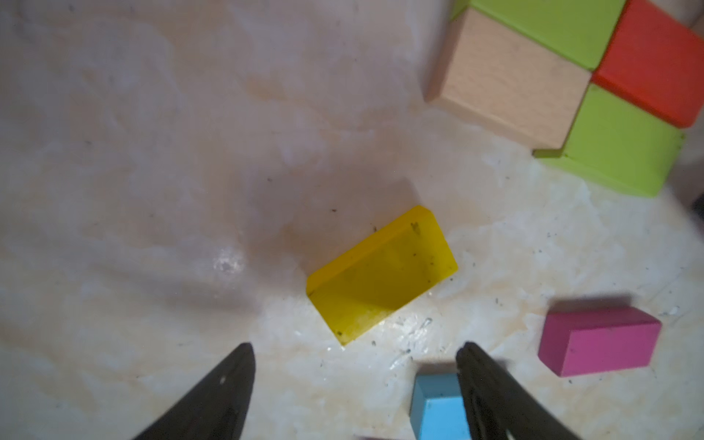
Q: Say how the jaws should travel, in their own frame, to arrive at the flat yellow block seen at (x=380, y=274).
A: The gripper should go 1.0 cm to the right, 2.2 cm up and 1.9 cm forward.
